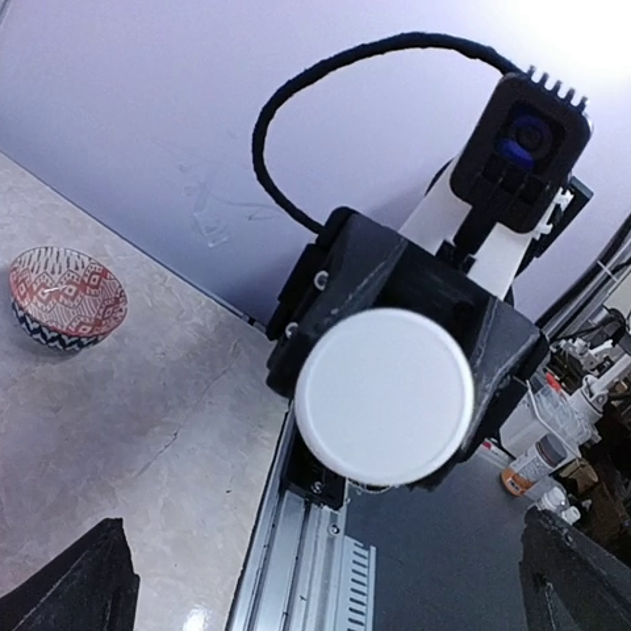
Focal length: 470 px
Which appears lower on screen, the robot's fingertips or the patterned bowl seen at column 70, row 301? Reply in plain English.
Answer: The robot's fingertips are lower in the frame.
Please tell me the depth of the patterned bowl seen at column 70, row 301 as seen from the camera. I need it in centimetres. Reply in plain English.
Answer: I'd say 41.9cm.
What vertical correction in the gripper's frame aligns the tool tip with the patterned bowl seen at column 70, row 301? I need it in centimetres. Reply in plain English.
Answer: It's 8.4cm down in the gripper's frame.
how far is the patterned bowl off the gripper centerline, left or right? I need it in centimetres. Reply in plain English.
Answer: Roughly 25.0cm left.
